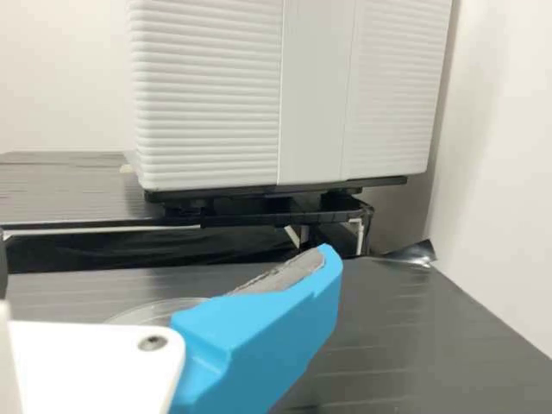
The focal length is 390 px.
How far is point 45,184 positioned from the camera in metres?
0.617

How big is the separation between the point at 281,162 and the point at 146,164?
0.137 meters

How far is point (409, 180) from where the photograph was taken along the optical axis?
0.575 metres

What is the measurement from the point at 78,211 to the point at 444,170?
460 millimetres

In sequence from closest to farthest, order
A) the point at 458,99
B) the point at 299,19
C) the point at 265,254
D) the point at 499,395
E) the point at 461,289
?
1. the point at 499,395
2. the point at 461,289
3. the point at 299,19
4. the point at 458,99
5. the point at 265,254

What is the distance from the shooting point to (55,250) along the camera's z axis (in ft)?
2.625

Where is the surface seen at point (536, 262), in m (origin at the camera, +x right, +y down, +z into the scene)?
(0.269, 0.058, 0.403)

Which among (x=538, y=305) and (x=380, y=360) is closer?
(x=380, y=360)

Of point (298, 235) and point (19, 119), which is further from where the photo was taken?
point (19, 119)

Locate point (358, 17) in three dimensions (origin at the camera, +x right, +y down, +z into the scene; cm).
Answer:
(8.4, -19.1, 39.7)

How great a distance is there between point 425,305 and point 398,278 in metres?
0.039

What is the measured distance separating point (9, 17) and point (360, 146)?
1.121 m

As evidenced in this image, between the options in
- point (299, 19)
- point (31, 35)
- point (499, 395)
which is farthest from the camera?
point (31, 35)

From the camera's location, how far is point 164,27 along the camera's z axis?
339 mm

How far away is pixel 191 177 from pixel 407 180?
1.107 feet

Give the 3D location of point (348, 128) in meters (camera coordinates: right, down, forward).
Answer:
(0.081, -0.088, 0.436)

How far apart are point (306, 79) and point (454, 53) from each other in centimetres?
20.5

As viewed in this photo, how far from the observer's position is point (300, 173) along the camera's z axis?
428 millimetres

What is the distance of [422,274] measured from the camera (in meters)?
0.278

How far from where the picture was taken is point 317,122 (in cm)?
41.8

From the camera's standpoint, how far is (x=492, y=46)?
42.5 cm

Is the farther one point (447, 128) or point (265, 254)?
point (265, 254)

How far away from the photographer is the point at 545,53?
0.378 m
